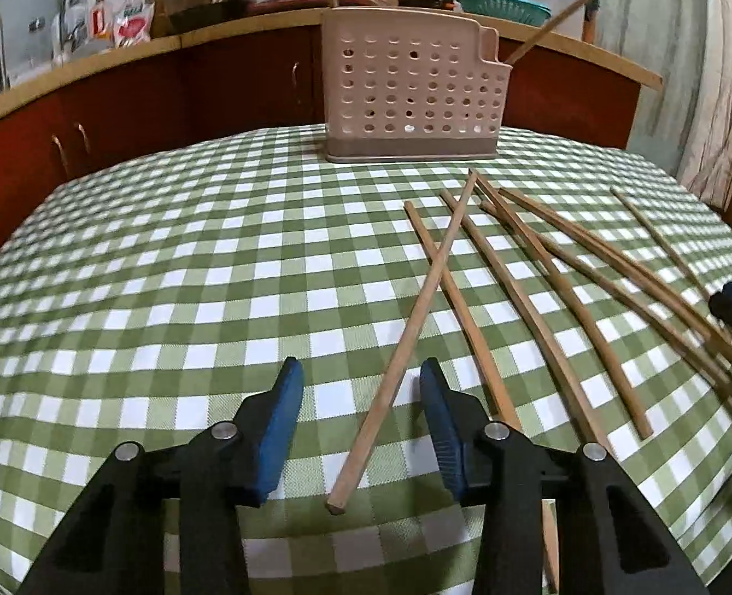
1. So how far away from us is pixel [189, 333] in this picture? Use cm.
Approximately 14.5 centimetres.
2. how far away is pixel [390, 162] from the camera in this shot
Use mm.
Close to 297 millimetres.
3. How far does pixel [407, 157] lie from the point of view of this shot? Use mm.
296 millimetres.
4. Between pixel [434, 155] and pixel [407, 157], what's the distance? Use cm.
My estimate is 2.9 centimetres.
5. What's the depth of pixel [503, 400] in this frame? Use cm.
That's 12.0 centimetres.
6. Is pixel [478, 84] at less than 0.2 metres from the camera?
No.
